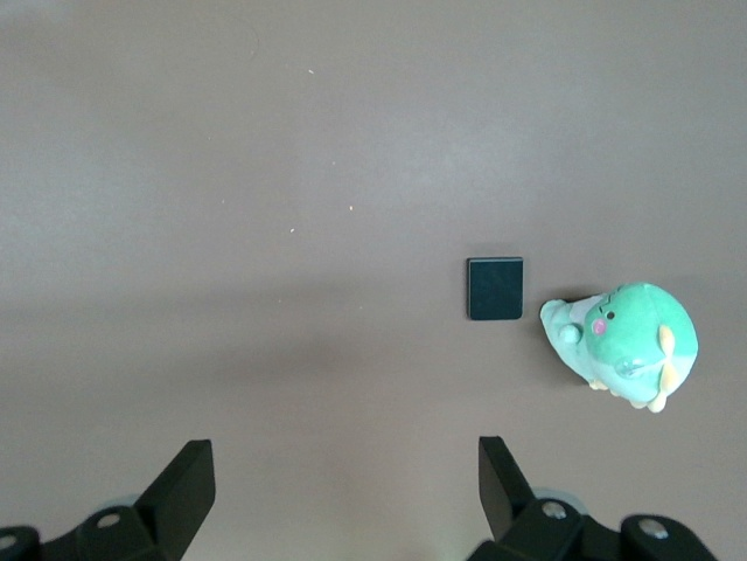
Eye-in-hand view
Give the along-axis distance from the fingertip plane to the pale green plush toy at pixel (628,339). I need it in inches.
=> ~11.0 in
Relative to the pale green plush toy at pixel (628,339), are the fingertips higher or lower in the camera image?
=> lower
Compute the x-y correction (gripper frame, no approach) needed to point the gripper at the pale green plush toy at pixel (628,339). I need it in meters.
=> 0.264 m right, 0.030 m down
